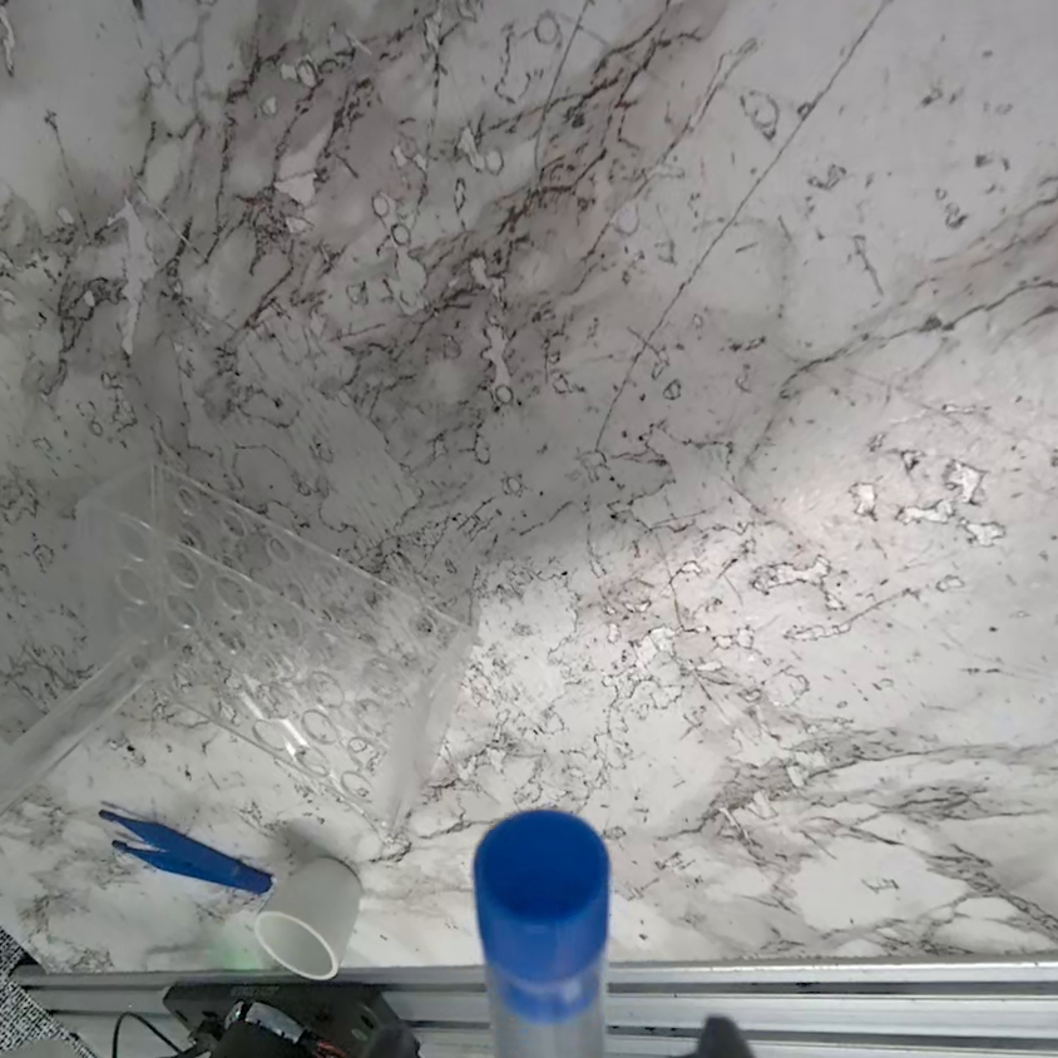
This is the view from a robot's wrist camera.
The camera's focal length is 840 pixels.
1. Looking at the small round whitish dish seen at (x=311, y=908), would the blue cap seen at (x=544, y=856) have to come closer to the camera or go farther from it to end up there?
Farther
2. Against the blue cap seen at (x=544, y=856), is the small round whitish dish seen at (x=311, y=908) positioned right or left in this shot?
Left
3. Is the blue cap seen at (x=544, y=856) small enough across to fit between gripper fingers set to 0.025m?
Yes
